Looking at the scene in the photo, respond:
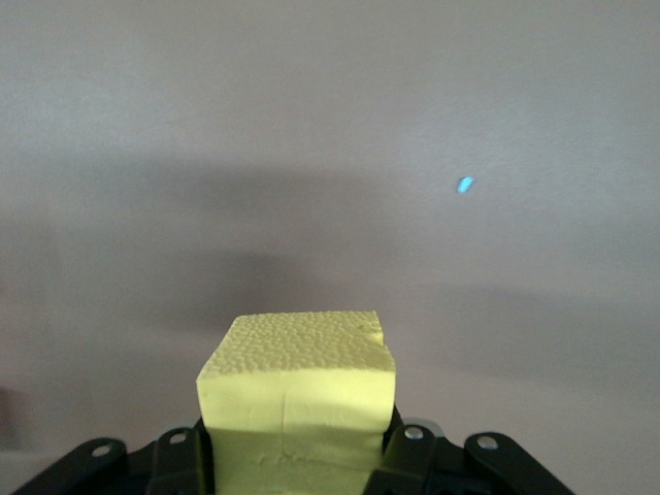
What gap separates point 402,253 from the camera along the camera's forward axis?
308 millimetres

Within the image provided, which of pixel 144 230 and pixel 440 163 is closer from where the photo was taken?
pixel 440 163

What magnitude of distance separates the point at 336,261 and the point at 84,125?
0.227 metres

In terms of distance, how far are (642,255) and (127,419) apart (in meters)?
0.447

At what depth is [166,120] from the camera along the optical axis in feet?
1.005

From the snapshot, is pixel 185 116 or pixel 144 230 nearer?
pixel 185 116

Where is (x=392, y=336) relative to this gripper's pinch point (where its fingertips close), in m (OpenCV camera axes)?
(0.059, 0.011, 0.158)

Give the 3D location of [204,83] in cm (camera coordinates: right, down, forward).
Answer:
(-9.6, -12.5, 29.8)

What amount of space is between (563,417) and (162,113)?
39.9 cm

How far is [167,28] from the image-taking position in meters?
0.293

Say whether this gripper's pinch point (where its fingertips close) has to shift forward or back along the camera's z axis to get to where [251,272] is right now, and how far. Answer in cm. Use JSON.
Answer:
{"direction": "forward", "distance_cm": 15.9}

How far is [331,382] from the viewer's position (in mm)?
113

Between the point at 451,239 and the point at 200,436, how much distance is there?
0.235 meters

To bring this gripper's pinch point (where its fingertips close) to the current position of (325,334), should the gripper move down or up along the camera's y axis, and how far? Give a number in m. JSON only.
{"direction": "up", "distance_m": 0.030}

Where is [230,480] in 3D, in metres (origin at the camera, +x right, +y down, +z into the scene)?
(-0.031, 0.070, 0.119)

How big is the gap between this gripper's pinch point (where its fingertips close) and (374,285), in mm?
161

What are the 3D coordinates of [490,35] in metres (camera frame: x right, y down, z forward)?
(0.110, -0.148, 0.274)

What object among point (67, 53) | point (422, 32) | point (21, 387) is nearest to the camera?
point (422, 32)

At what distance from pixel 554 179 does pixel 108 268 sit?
1.178ft

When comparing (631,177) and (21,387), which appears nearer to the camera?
(631,177)

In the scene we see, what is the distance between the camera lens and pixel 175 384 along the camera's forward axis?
348 mm

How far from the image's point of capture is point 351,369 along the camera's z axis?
11.3cm

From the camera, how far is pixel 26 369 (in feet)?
1.178

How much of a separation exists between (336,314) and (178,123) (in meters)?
0.225

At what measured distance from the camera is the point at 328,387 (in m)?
0.114

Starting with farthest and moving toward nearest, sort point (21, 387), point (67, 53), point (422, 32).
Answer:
point (21, 387)
point (67, 53)
point (422, 32)

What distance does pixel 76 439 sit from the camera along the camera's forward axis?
0.368 m
